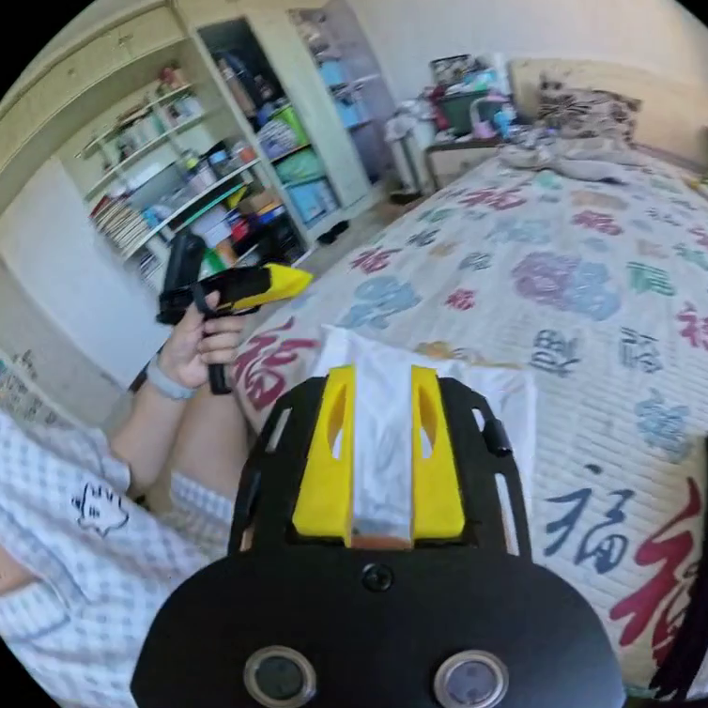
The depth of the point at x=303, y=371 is 39.2 centimeters.
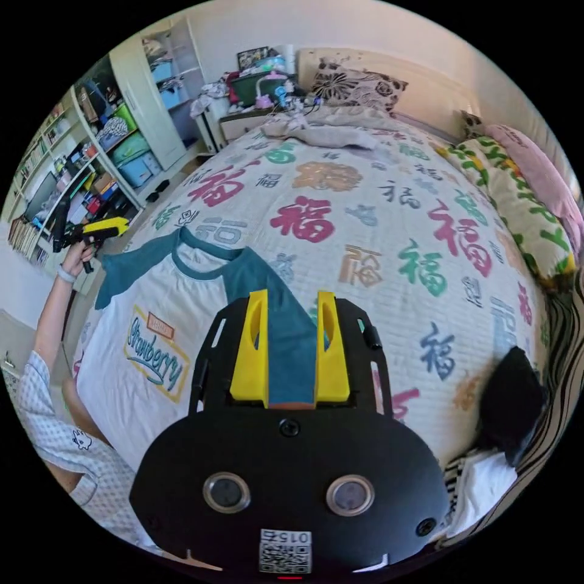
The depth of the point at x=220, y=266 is 26.3 centimeters.
